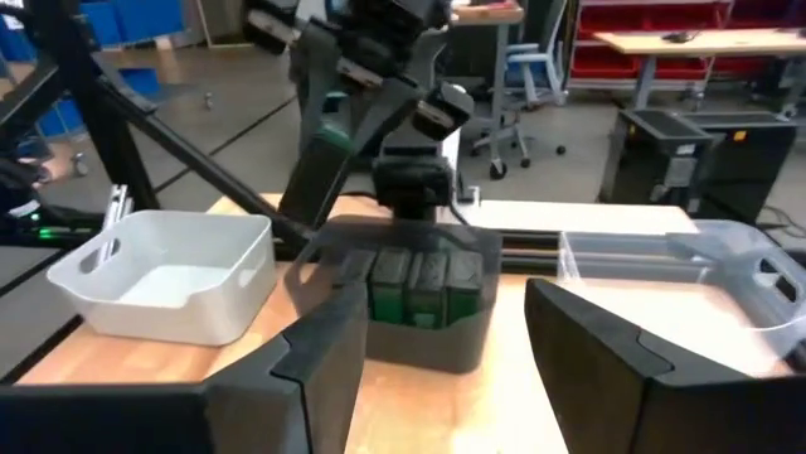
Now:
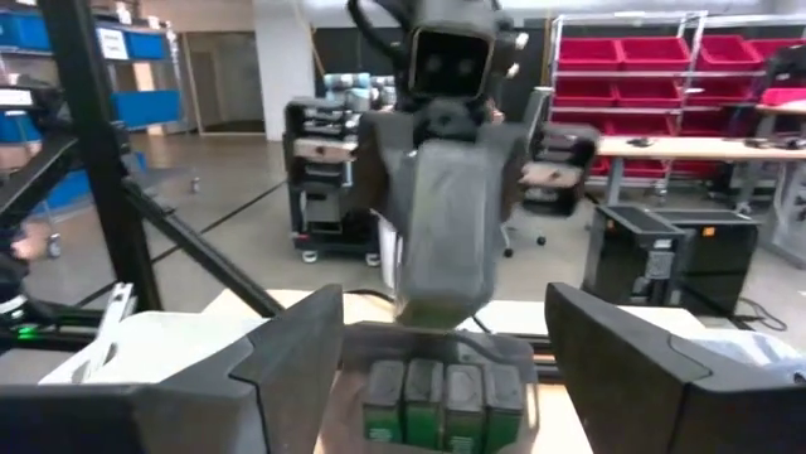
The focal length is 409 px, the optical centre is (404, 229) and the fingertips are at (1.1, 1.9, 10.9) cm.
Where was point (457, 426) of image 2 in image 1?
[420, 304]
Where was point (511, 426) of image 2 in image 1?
[468, 303]
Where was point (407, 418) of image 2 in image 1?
[374, 297]
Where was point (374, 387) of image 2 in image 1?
[344, 271]
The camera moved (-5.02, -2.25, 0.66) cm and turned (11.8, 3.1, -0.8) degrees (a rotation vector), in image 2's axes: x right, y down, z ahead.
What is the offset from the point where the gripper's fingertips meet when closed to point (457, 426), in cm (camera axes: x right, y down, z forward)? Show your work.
Match in image 1: (420, 304)
Lens distortion: small
With the camera's turn undone = (420, 304) rotated by (-11.8, -3.1, 0.8) degrees = (396, 396)
Disparity in x = 396 - 457 = -61 px
Pixels from centre = 396 - 404 = -8 px
Depth = (focal length * move right - pixels from centre * move ahead) / disparity = (409 * (-5.02) - (-8) * 0.66) / (-61) = (-2053.18 - (-5.28)) / (-61) = -2047.9 / (-61) = 33.6 cm
Right of the camera ≈ 4.4 cm
Down from the camera ≈ 16.4 cm
From the fingertips = (right, down, depth) - fingertips = (4.4, 16.4, 33.6) - (1.1, 1.9, 10.9) = (3.3, 14.5, 22.7) cm
If I closed now, would that point be between the fingertips? no
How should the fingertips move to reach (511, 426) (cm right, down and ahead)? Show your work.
Match in image 1: (468, 303)
Lens distortion: small
With the camera's turn undone = (468, 303) rotated by (-11.8, -3.1, 0.8) degrees = (447, 395)
Disparity in x = 447 - 511 = -64 px
Pixels from centre = 447 - 404 = 43 px
Depth = (focal length * move right - pixels from centre * move ahead) / disparity = (409 * (-5.02) - 43 * 0.66) / (-64) = (-2053.18 - 28.38) / (-64) = -2081.56 / (-64) = 32.5 cm
Right of the camera ≈ 8.6 cm
Down from the camera ≈ 15.9 cm
From the fingertips = (right, down, depth) - fingertips = (8.6, 15.9, 32.5) - (1.1, 1.9, 10.9) = (7.5, 14.0, 21.6) cm
If I closed now, would that point be between the fingertips? no
